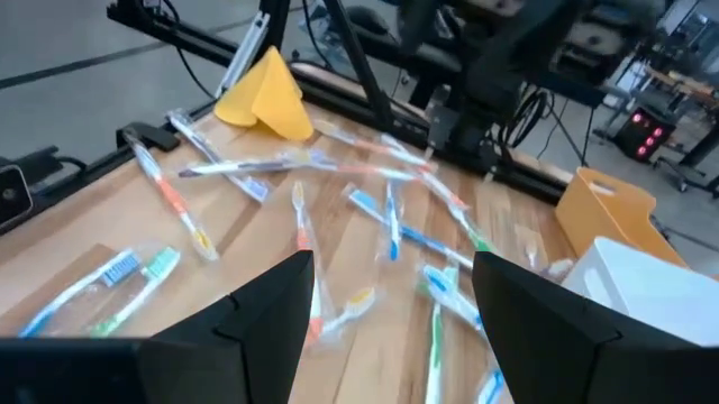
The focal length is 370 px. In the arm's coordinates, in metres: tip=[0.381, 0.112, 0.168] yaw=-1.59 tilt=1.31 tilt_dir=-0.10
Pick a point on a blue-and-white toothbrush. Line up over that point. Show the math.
Blue-and-white toothbrush: pixel (114, 273)
Where the gripper would land: below the image
Error right in the image: about -0.146 m
Error up in the image: about 0.106 m
Image right, in the arm's axes = (cos(yaw), sin(yaw)) = (cos(-1.59), sin(-1.59)) = (-0.019, -1.000)
Image up, in the arm's axes = (-sin(yaw), cos(yaw)) = (1.000, -0.019)
Move = error right * image right + error up * image up = -0.146 * (-0.019, -1.000) + 0.106 * (1.000, -0.019) = (0.109, 0.144) m
Target = tip + move = (0.381, 0.112) + (0.109, 0.144) = (0.490, 0.256) m
Length of the move = sqrt(0.109^2 + 0.144^2) = 0.181 m
Lined up before the move (within 0.02 m)? 0.181 >= 0.02, so no
